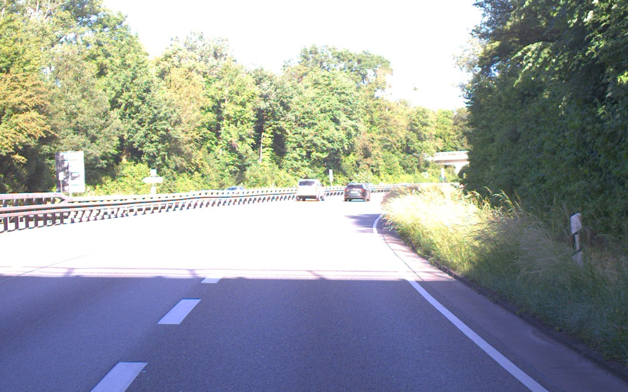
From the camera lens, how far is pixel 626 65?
24.1 metres

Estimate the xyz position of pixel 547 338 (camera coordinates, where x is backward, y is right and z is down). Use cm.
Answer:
(-1347, 236, 143)

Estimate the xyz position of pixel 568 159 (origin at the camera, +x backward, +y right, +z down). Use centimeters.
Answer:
(-3128, 599, -86)

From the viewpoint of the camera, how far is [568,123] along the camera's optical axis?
105 feet

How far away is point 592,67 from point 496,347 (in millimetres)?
14391

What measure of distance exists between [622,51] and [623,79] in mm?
719

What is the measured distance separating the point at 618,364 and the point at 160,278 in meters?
11.2

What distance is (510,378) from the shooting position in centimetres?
1064

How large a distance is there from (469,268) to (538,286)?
6670mm

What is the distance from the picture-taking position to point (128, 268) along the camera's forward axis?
2293 centimetres

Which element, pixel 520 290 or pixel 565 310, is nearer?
pixel 565 310

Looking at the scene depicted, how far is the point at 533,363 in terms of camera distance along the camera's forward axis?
11.5 m

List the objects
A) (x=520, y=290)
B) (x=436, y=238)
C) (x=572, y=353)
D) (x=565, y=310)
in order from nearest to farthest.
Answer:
(x=572, y=353) < (x=565, y=310) < (x=520, y=290) < (x=436, y=238)

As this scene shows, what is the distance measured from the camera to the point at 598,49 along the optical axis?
1023 inches

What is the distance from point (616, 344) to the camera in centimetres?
1123

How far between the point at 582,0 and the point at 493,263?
8929 mm

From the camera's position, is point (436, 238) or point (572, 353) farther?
point (436, 238)

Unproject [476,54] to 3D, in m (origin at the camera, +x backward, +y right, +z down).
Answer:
(-69.67, 8.49, -7.39)

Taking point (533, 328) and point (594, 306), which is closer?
point (594, 306)

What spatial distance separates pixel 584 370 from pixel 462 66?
63019 millimetres

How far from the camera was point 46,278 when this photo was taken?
67.3 ft

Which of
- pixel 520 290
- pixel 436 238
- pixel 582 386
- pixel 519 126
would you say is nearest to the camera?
pixel 582 386

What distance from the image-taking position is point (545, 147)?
3594cm
